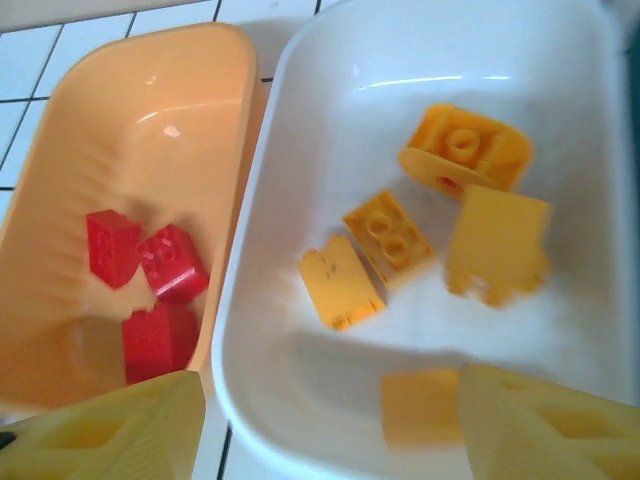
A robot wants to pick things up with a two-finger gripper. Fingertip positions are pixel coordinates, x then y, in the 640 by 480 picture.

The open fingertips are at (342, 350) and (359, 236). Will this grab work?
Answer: Yes

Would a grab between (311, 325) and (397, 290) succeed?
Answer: Yes

